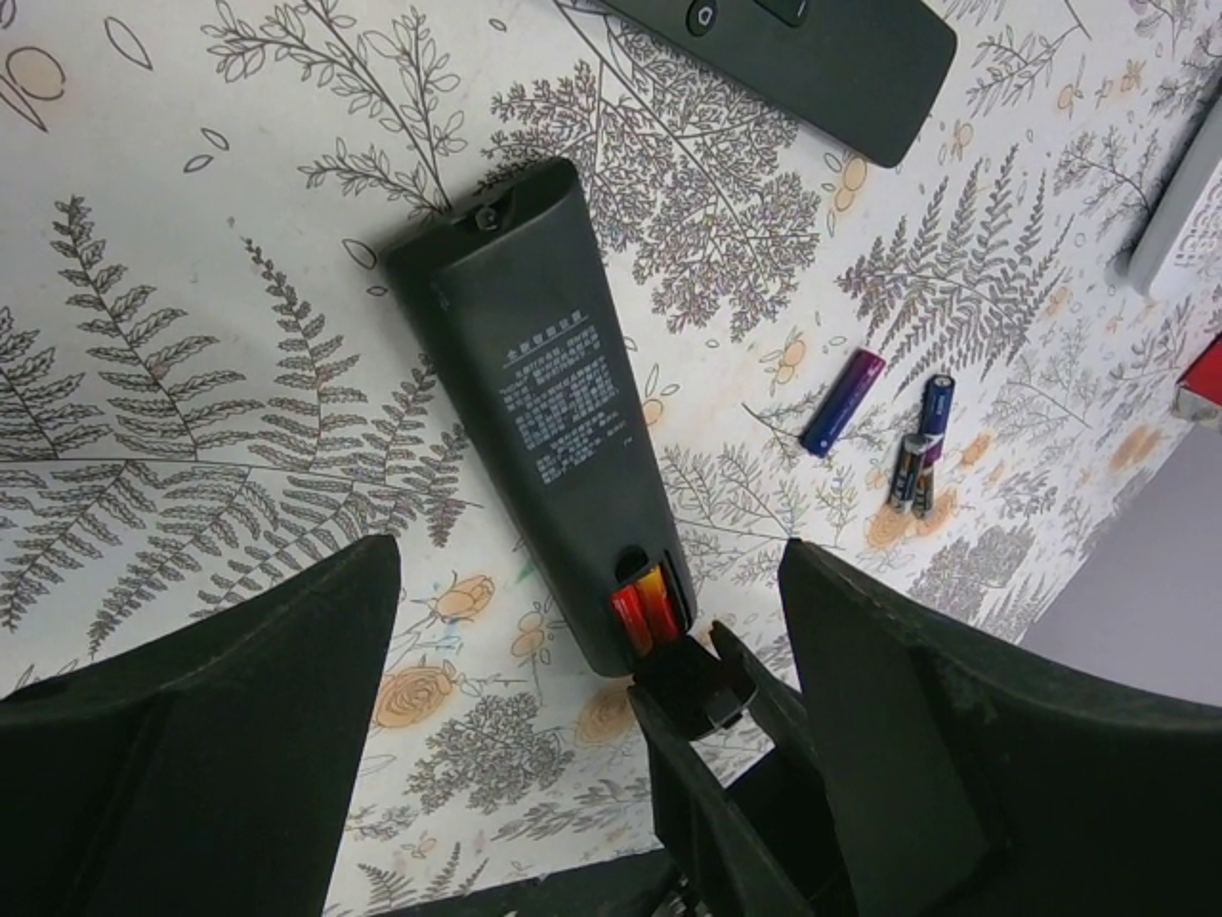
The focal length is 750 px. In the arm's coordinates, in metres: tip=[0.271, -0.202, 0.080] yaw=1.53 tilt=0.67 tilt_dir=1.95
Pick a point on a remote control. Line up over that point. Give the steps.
Remote control: pixel (1177, 253)
Where the gripper would land: (466, 436)
Offset right in the picture ~ 0.352 m
Offset up in the picture ~ -0.017 m, after correcting for the viewing angle (in raw pixels, the point is above the landing spot)
Picture right, in the arm's axes = (cos(yaw), sin(yaw)) = (cos(1.53), sin(1.53)) = (0.041, 0.999)
Picture up, in the arm's axes = (-sin(yaw), cos(yaw)) = (-0.999, 0.041)
Move = offset right * picture right + offset up * picture up = 0.352 * (0.041, 0.999) + (-0.017) * (-0.999, 0.041) = (0.031, 0.351) m
Target = tip + move = (0.271, -0.202) + (0.031, 0.351) = (0.302, 0.149) m
Distance to move = sqrt(0.031**2 + 0.351**2) = 0.352 m
Lined up before moving (within 0.02 m)? 0.352 >= 0.02, so no
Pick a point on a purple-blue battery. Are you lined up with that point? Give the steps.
Purple-blue battery: pixel (863, 371)
Where the gripper would land: (466, 436)
Offset right in the picture ~ 0.157 m
Offset up in the picture ~ -0.030 m, after correcting for the viewing angle (in raw pixels, the point is above the landing spot)
Picture right, in the arm's axes = (cos(yaw), sin(yaw)) = (cos(1.53), sin(1.53)) = (0.041, 0.999)
Picture up, in the arm's axes = (-sin(yaw), cos(yaw)) = (-0.999, 0.041)
Move = offset right * picture right + offset up * picture up = 0.157 * (0.041, 0.999) + (-0.030) * (-0.999, 0.041) = (0.036, 0.156) m
Target = tip + move = (0.271, -0.202) + (0.036, 0.156) = (0.307, -0.046) m
Distance to move = sqrt(0.036**2 + 0.156**2) = 0.160 m
Lined up (within 0.02 m)? 0.160 >= 0.02, so no
